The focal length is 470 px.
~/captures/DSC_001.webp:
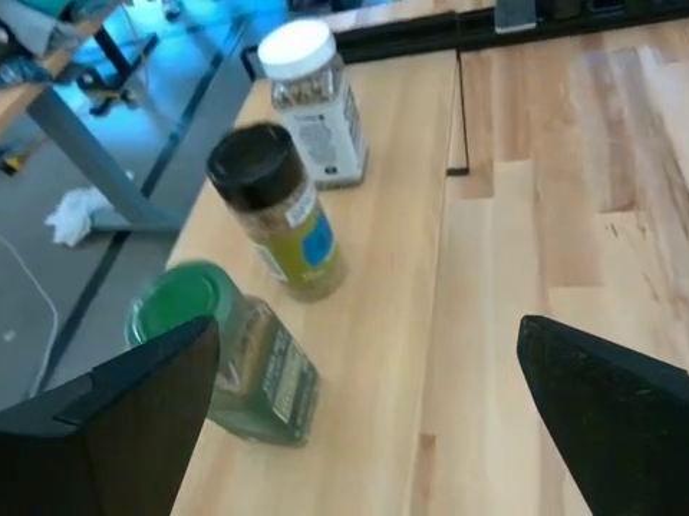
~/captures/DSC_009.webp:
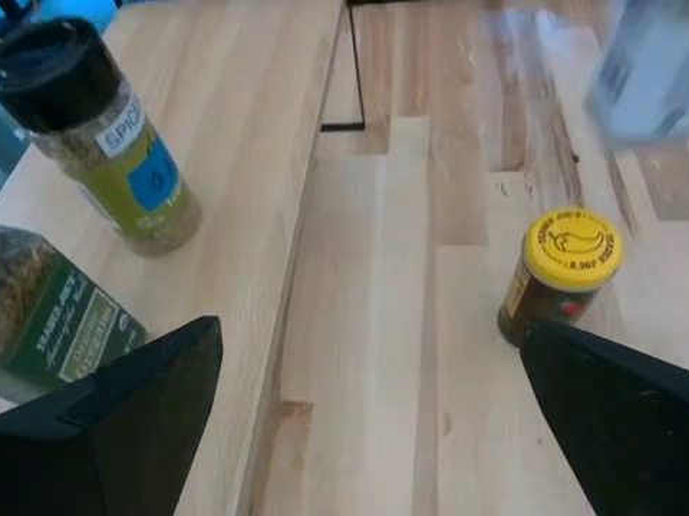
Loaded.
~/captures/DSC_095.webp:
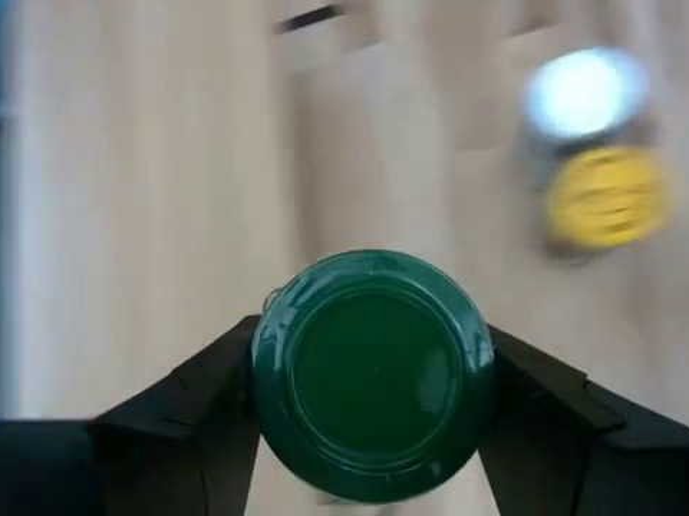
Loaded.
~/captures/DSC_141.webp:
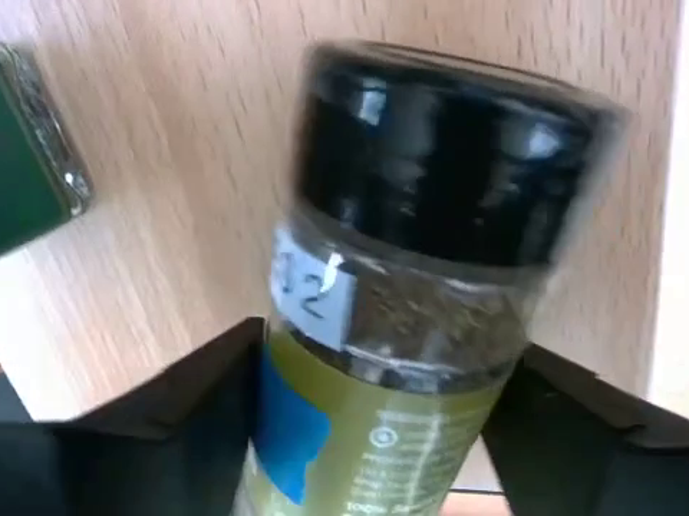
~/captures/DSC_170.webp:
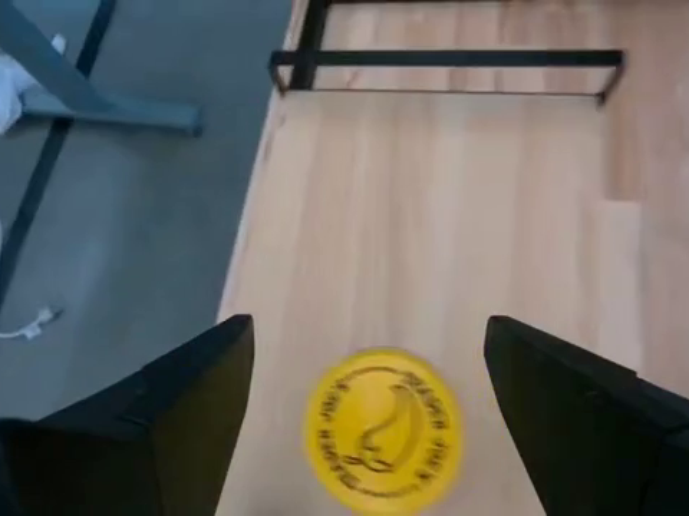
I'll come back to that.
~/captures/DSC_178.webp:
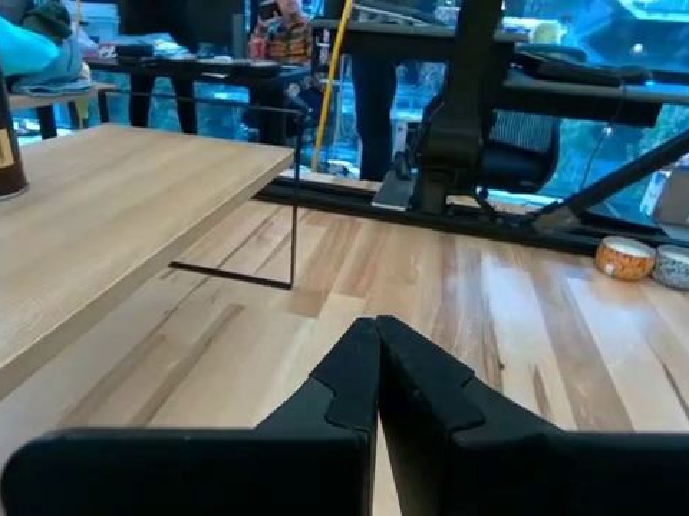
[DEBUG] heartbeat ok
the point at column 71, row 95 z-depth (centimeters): 121.8
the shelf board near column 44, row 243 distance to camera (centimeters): 21.0
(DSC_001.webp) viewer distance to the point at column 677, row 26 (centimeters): 59.5
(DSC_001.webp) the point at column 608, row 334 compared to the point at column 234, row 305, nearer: point at column 234, row 305
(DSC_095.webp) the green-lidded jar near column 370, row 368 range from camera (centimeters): 8.1
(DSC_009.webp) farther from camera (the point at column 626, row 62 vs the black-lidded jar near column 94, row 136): point at column 626, row 62
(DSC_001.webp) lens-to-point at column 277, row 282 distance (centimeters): 30.7
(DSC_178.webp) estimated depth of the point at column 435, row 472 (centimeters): 6.4
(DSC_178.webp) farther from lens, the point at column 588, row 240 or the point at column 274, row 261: point at column 588, row 240
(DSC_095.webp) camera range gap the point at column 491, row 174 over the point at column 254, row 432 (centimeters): 28.3
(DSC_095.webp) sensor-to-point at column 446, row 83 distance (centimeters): 37.5
